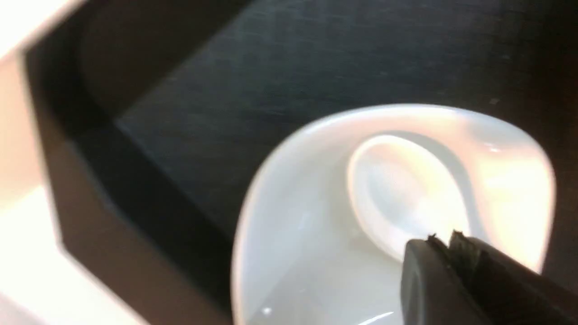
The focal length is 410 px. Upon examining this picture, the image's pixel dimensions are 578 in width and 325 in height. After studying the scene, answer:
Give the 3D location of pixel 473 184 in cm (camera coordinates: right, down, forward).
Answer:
(7.7, 0.7, 17.3)

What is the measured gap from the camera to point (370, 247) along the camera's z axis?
18.2 centimetres

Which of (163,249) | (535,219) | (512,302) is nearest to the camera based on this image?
(512,302)

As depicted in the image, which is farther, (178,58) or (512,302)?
(178,58)

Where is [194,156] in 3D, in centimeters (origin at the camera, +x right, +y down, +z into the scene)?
(-3.8, -0.4, 16.2)

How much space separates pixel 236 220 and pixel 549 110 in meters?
0.143

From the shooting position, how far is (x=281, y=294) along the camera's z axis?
17.0 centimetres

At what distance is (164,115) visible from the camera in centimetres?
15.6

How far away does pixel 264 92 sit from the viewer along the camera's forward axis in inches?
6.26

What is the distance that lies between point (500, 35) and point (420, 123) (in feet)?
0.160

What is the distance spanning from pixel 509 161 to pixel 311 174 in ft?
0.266

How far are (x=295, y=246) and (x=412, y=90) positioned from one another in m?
0.081

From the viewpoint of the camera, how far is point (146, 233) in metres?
0.140

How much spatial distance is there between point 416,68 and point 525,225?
0.264 feet

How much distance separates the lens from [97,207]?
134 millimetres

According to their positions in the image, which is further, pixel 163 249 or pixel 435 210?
pixel 435 210

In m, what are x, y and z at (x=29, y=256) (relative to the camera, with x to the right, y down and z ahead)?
(-0.104, 0.036, 0.164)

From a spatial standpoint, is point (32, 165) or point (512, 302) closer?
point (512, 302)

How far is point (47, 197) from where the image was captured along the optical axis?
16.0 centimetres

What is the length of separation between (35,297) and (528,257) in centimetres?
20.6

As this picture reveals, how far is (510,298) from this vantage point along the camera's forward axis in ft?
0.289

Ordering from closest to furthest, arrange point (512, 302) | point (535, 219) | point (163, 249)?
point (512, 302), point (163, 249), point (535, 219)

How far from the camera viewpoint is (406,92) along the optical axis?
168 millimetres
